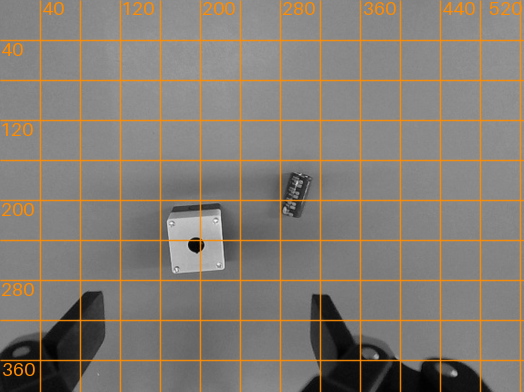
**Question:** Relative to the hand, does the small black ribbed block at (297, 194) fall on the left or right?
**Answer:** right

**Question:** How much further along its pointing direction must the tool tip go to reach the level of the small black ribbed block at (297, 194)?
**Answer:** 34.2 cm

